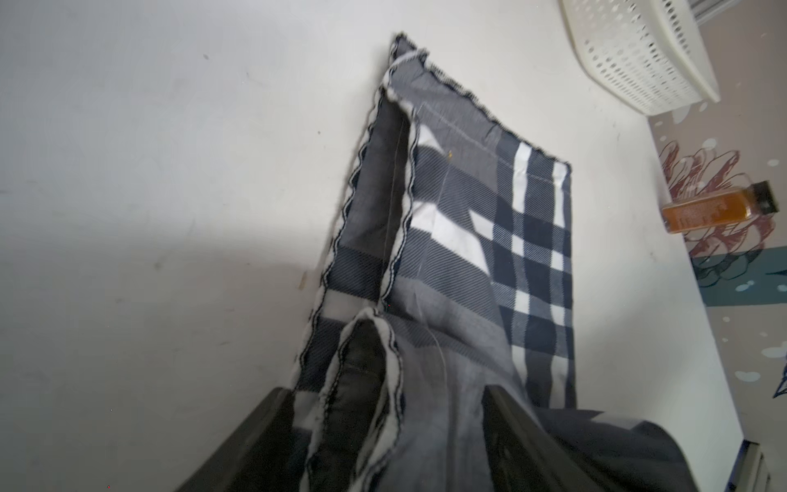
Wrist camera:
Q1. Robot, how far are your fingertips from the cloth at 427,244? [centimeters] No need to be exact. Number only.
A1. 7

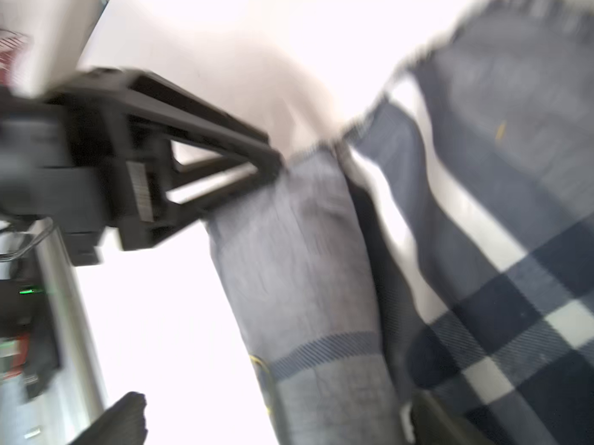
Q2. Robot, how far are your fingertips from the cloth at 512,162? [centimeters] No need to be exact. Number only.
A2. 15

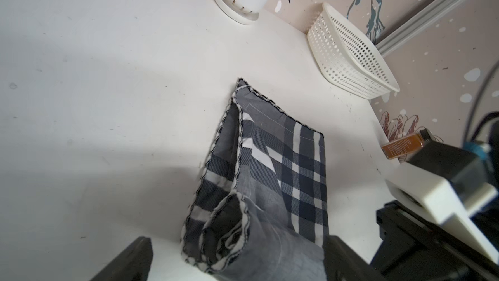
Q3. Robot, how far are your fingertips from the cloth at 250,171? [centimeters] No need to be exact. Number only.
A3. 13

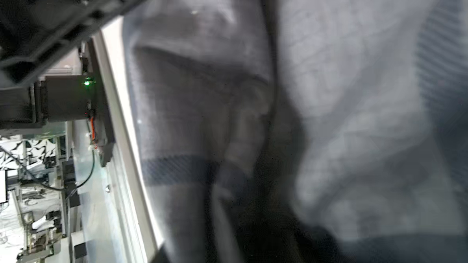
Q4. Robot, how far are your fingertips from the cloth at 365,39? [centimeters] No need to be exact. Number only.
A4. 8

